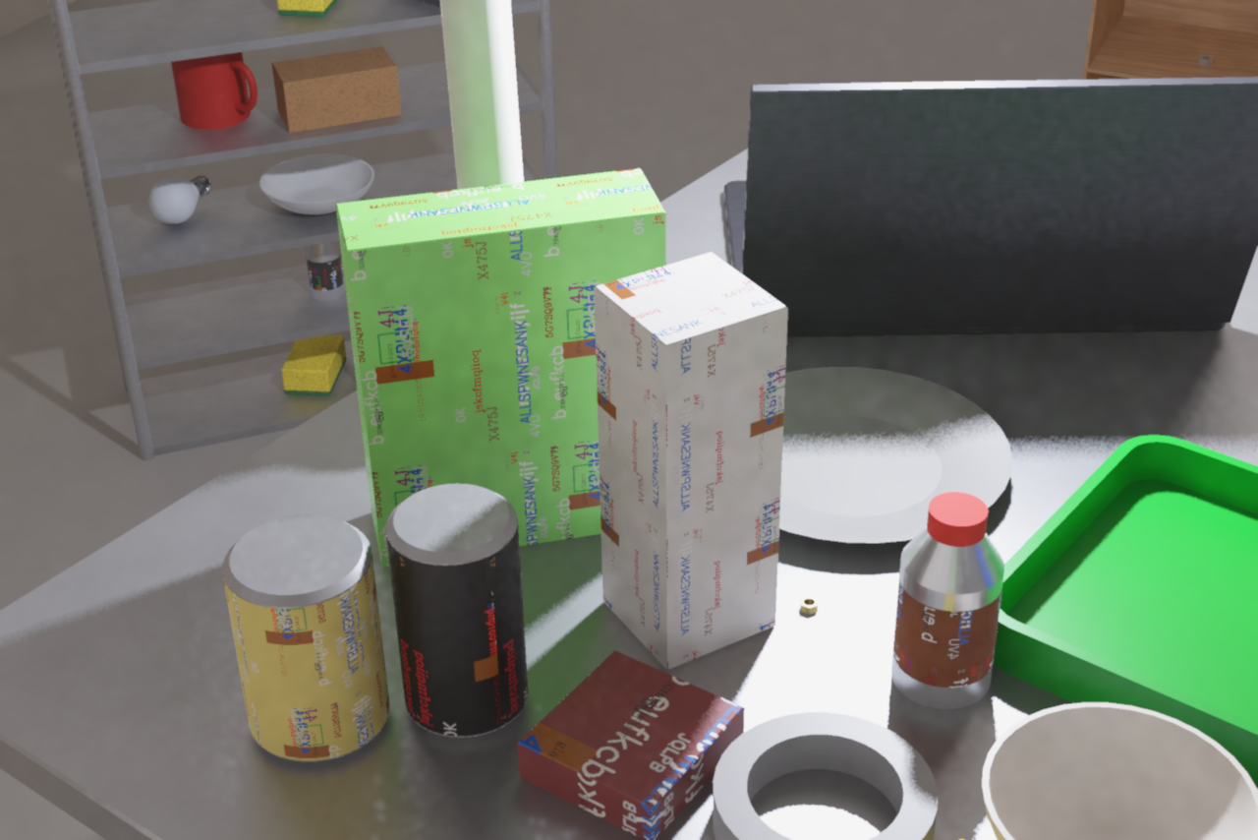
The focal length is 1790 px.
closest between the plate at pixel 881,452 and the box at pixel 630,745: the box
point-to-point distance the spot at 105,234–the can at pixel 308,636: 142 cm
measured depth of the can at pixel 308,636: 87 cm
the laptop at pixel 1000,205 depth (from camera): 118 cm
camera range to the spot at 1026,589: 103 cm
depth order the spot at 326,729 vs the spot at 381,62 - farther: the spot at 381,62
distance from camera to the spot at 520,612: 92 cm
